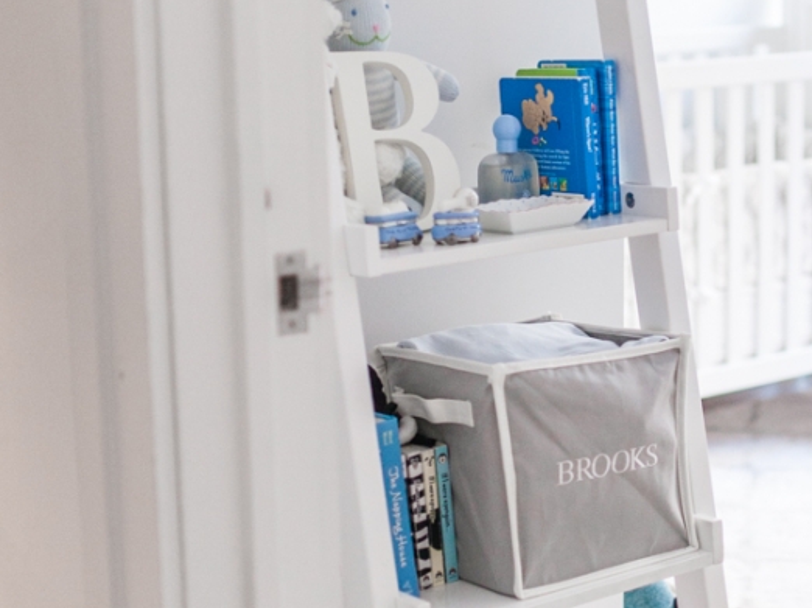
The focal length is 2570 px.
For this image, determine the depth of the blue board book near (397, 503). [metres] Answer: 2.549 metres
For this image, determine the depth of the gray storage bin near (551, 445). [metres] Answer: 2.559 metres
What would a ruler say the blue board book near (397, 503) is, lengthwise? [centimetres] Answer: 18.5 centimetres
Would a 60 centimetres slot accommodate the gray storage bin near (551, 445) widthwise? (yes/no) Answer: yes
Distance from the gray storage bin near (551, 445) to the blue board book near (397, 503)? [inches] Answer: 6.4 inches
